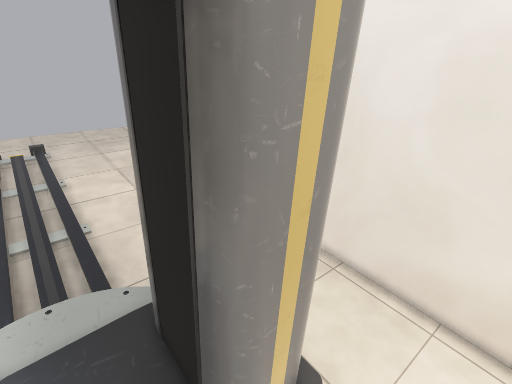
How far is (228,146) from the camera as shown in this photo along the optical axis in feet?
0.52

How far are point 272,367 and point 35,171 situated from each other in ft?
5.53

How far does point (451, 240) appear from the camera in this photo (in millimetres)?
677

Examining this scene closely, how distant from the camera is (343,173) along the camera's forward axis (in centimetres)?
86.3

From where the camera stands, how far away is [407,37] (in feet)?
2.11

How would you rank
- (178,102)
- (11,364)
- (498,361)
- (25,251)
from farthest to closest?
(25,251), (498,361), (11,364), (178,102)

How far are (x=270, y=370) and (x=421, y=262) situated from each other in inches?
24.93

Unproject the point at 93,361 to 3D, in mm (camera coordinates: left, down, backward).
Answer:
(195, 203, -347)

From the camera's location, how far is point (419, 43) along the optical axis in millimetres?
629

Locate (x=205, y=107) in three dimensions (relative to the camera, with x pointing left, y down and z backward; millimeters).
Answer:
(27, -46, -158)

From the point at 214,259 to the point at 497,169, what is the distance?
0.64 metres

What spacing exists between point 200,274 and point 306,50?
16.8 cm

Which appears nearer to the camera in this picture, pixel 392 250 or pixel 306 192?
pixel 306 192

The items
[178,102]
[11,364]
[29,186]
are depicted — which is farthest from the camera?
[29,186]

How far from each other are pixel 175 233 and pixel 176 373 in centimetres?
20.5

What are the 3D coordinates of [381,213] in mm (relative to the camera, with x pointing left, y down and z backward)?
(-346, 59, -799)

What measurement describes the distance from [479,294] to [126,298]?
0.74 metres

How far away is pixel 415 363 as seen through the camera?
0.65 meters

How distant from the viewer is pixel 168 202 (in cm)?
23.6

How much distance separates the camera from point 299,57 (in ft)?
0.49

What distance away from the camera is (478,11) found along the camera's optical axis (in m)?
0.54

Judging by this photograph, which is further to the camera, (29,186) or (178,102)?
(29,186)

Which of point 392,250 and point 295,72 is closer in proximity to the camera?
point 295,72
